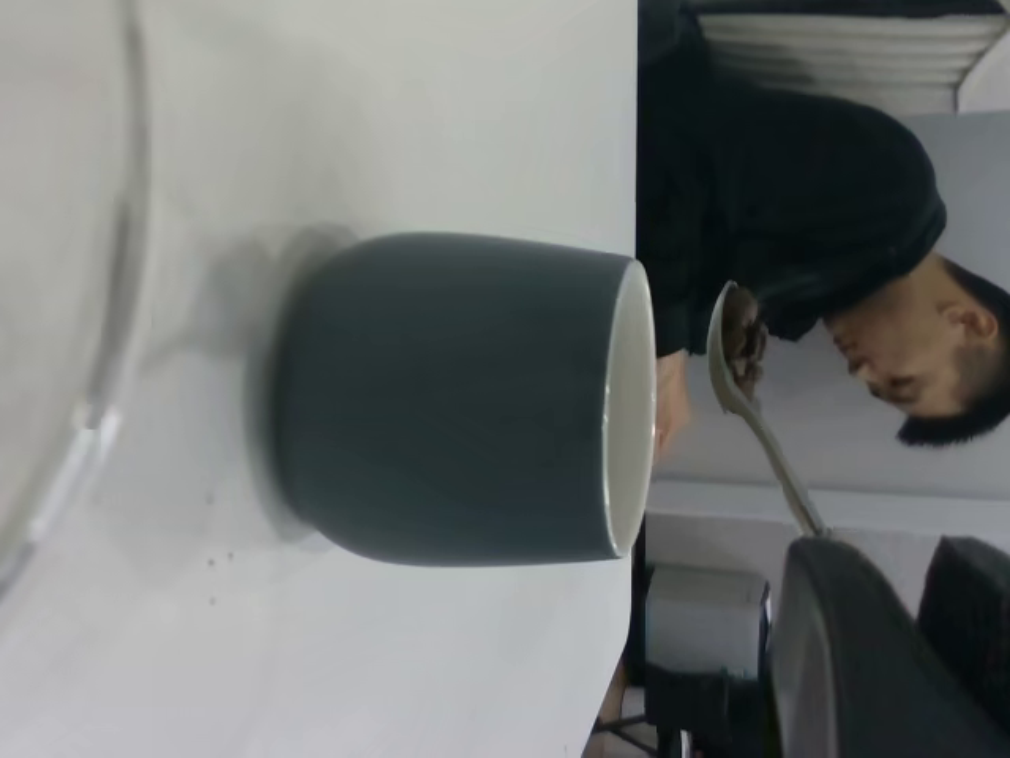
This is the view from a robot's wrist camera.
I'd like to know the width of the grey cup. That'd be about 10.8 centimeters.
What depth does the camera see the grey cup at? The grey cup sits about 22.8 centimeters away.
